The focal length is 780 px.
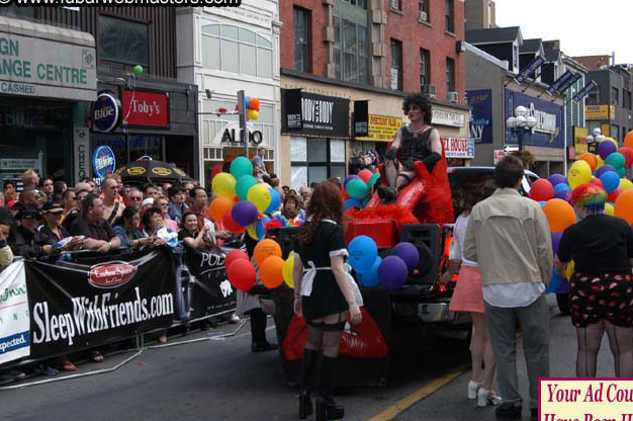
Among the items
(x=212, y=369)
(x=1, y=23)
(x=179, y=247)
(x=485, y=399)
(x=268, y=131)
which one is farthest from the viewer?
(x=268, y=131)

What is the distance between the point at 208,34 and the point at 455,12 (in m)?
19.9

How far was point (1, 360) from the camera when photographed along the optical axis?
7.39m

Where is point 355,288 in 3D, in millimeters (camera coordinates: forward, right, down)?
(5894, 295, 593)

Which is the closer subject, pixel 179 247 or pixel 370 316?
pixel 370 316

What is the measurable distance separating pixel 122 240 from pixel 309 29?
1818cm

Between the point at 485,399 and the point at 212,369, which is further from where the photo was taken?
the point at 212,369

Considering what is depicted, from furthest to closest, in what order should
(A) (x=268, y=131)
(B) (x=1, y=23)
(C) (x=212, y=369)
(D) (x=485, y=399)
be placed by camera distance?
(A) (x=268, y=131)
(B) (x=1, y=23)
(C) (x=212, y=369)
(D) (x=485, y=399)

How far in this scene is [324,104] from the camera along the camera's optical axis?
86.3 feet

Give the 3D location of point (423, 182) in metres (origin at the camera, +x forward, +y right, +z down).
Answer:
(7.73, 1.06, -0.28)

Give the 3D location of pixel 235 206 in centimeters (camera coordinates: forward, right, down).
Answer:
(748, -78, -3)

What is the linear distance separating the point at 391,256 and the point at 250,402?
5.85 ft

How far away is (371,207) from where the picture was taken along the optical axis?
7.50m

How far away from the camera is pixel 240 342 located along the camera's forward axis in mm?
9532

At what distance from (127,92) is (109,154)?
1.75 metres

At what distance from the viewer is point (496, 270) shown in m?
5.55

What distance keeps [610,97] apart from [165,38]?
189ft

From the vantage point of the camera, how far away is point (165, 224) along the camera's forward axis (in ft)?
33.1

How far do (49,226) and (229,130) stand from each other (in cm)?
1335

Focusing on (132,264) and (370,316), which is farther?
(132,264)

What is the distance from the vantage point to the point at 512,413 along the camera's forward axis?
5.64 metres

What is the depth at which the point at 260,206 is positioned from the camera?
7582 millimetres

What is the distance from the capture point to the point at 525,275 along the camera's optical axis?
5.47 metres
